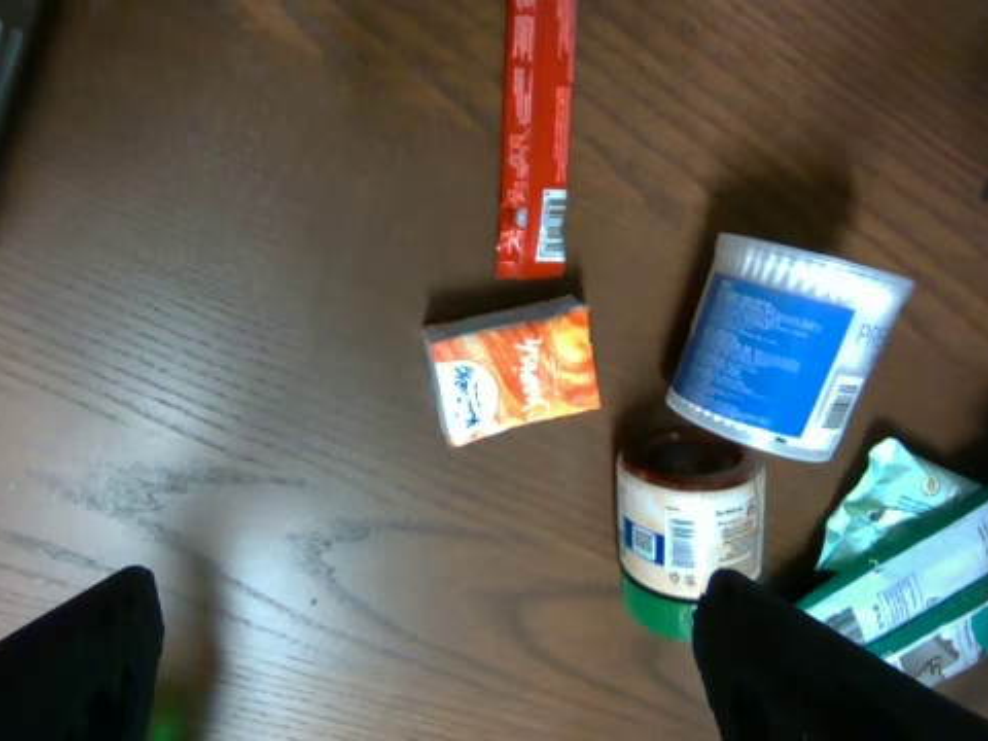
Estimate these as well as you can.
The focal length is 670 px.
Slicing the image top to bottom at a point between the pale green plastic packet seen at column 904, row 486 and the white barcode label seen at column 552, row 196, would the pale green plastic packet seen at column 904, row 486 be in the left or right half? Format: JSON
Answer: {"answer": "right"}
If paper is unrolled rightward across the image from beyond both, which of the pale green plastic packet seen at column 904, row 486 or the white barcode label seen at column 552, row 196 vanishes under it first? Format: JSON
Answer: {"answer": "the white barcode label"}
